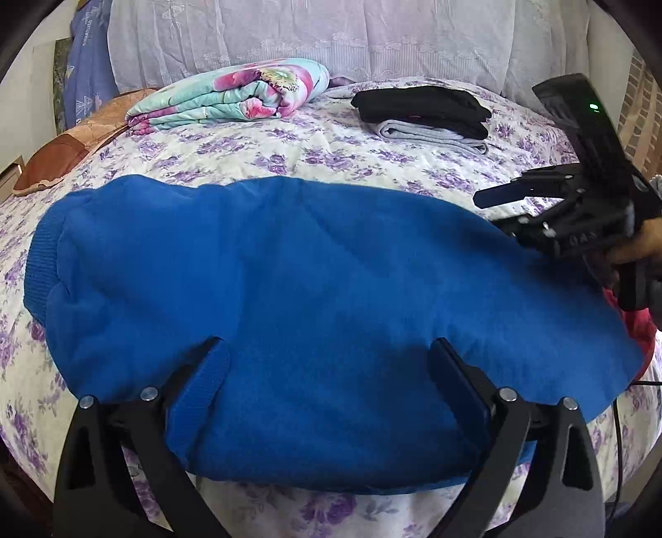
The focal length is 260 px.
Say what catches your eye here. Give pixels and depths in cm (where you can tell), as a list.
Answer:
- brown pillow [62, 153]
- folded floral blanket [232, 95]: 37.5 cm

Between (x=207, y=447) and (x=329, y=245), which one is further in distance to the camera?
(x=329, y=245)

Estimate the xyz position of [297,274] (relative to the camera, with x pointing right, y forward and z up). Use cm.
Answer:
(-1.4, 11.4, -0.1)

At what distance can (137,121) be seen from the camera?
15.85 inches

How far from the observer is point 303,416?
8.3 centimetres

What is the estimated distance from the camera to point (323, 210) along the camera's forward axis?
126mm

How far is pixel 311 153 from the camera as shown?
0.291 m

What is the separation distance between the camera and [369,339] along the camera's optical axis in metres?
0.103

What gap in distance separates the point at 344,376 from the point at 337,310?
29mm

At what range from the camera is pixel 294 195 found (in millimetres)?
129

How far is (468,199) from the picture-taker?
24.9 centimetres

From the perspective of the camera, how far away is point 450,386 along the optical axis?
0.079m

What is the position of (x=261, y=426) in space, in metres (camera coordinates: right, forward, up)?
(-0.025, 0.079, -0.057)

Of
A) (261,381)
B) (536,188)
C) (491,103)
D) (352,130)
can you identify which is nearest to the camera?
(261,381)

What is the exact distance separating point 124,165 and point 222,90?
0.255 metres

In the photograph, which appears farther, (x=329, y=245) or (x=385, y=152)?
(x=385, y=152)

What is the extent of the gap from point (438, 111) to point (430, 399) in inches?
18.82

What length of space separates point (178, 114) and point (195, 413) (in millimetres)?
572
